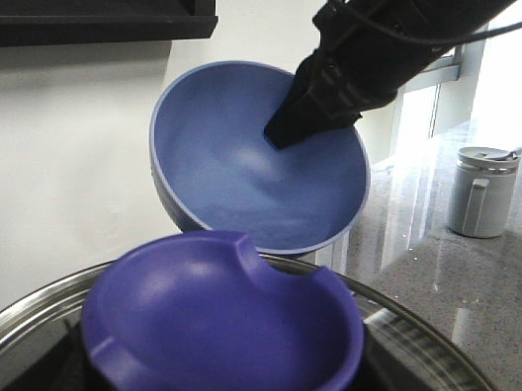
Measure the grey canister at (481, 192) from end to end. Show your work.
Real size ≈ 13.8 cm
Edge pixels: (474, 236), (490, 148)
Apparent size = sqrt((490 - 474)^2 + (236 - 148)^2) = 89 px
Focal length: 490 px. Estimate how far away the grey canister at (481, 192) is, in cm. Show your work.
Distance = focal length * real size / apparent size = 490 * 13.8 / 89 = 76.0 cm
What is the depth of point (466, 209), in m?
0.732
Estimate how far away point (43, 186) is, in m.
0.500
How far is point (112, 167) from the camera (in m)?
0.559
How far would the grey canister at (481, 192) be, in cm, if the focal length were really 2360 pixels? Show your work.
Distance = focal length * real size / apparent size = 2360 * 13.8 / 89 = 365.9 cm
